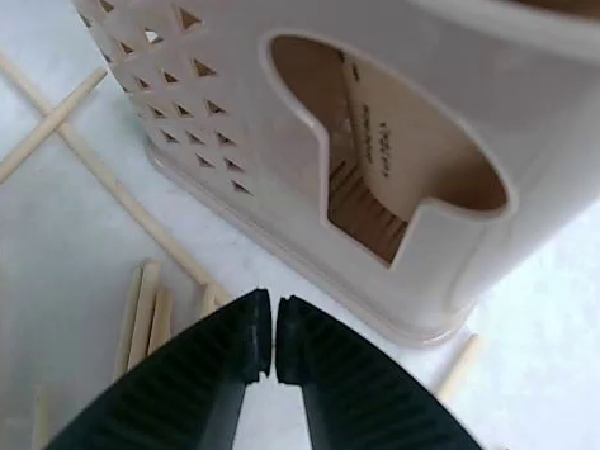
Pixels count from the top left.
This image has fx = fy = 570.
### What distance separates point (29, 214) from the camera, in mm?
231 mm

### Q: distance between point (189, 154) and point (499, 425), in mm?
142 mm

### How far off is point (372, 28) from whoever took this picture, in mm?
76 mm

